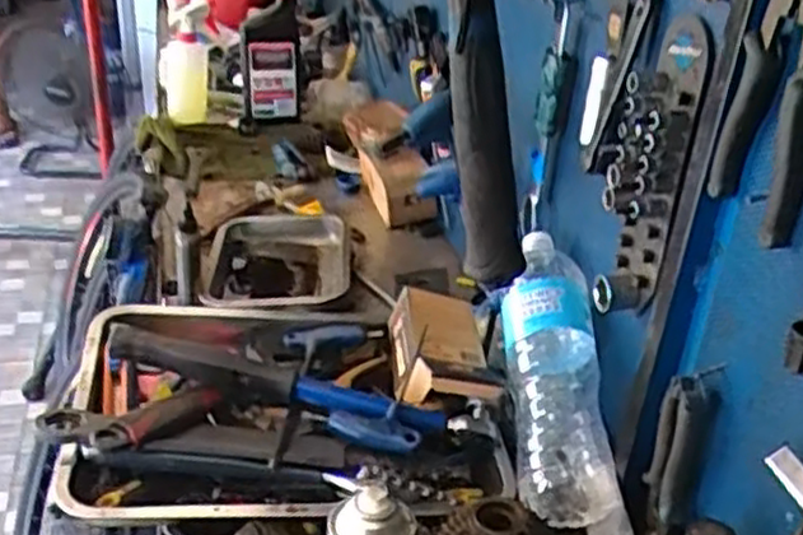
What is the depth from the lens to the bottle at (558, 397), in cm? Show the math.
Edge pixels: (530, 231), (575, 528)
Actual size across the view ≈ 29.3 cm
Size in the image = √((575 − 530)² + (528 − 231)²) = 300 px
Focal length ≈ 910 px
Depth = focal length × actual size / size in the image = 910 × 29.3 / 300 = 88.9 cm
